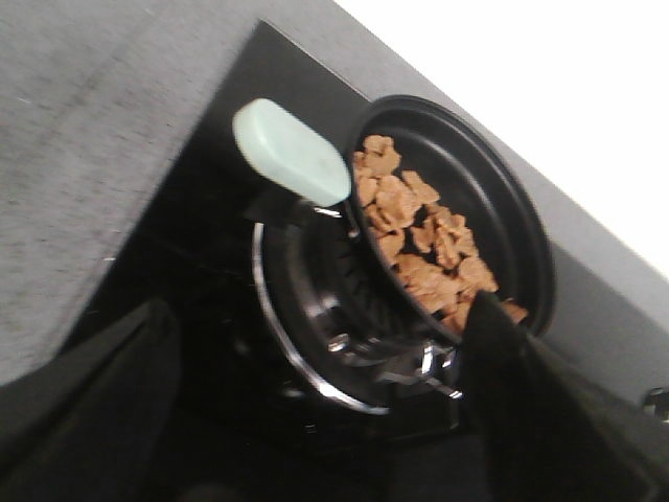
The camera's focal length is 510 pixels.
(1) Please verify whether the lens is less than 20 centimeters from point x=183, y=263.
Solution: no
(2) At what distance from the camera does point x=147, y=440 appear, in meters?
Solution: about 0.096 meters
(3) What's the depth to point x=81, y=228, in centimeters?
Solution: about 25.4 centimeters
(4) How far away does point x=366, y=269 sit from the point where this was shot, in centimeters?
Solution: about 25.6 centimeters
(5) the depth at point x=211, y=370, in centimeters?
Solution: about 25.9 centimeters
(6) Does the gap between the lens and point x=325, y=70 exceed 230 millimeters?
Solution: yes
